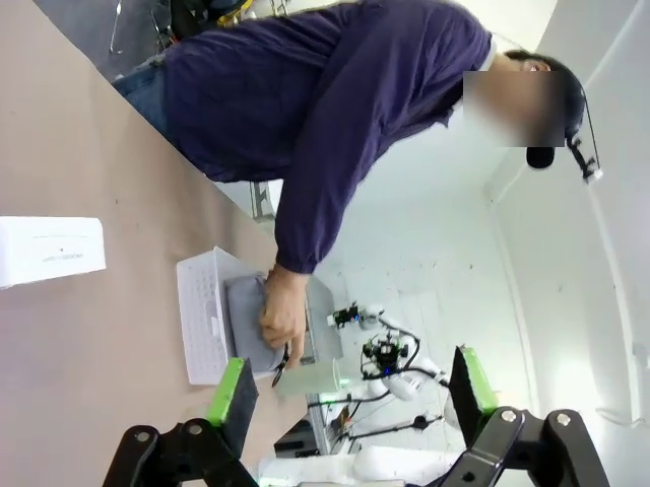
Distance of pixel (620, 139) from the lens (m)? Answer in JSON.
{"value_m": 1.41}
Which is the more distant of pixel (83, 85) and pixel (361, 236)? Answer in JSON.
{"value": "pixel (361, 236)"}
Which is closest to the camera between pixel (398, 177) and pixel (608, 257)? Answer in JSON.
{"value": "pixel (608, 257)"}
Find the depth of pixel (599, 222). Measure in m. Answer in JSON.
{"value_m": 1.75}
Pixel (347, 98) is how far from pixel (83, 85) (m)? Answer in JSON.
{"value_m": 0.37}
